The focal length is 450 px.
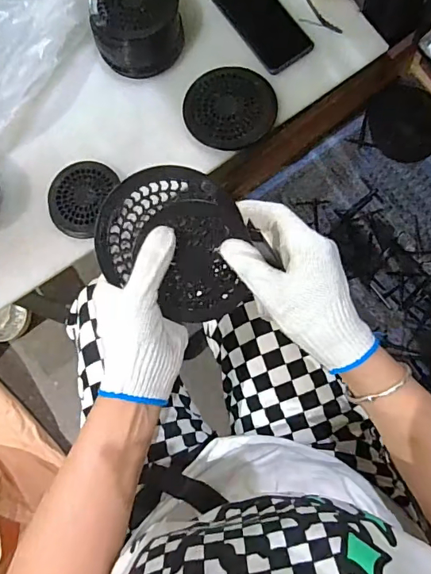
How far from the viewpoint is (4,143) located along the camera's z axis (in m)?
0.65

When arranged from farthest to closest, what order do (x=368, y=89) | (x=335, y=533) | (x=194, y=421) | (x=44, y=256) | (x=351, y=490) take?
1. (x=368, y=89)
2. (x=44, y=256)
3. (x=194, y=421)
4. (x=351, y=490)
5. (x=335, y=533)

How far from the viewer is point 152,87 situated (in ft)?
2.16

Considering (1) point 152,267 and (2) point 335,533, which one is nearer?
(2) point 335,533

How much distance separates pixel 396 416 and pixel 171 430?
270 mm

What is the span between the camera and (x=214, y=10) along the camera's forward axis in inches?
25.95

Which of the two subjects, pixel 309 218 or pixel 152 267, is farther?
pixel 309 218

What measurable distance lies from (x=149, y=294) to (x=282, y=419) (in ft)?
0.84

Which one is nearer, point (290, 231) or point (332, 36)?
point (290, 231)

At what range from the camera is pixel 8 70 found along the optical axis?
61.6 centimetres

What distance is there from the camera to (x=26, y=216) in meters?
0.65

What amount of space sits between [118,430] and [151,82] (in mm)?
507

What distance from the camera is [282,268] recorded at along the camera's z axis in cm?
35.2

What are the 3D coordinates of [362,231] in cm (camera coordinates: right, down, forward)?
(24.9, -9.5, 75.6)

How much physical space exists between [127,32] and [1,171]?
0.26 metres

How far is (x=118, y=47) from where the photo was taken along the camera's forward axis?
2.128 ft

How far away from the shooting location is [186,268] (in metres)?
0.38

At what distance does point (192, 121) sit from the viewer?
62.2 centimetres

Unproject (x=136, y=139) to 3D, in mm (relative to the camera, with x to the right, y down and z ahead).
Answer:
(-111, -209, 648)

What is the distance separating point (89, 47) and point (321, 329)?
57.1 cm

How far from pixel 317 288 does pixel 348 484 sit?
0.657ft

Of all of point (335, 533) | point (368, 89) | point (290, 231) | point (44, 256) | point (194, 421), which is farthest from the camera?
point (368, 89)

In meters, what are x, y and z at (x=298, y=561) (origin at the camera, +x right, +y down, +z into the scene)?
(0.049, 0.163, 0.265)
